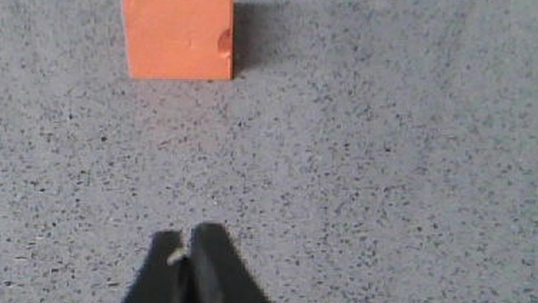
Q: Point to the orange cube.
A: (179,25)
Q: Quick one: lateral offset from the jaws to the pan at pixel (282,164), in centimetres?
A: pan not found
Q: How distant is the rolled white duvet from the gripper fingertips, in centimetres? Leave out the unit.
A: not in the image
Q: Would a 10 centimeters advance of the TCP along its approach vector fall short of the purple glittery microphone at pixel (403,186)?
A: not found
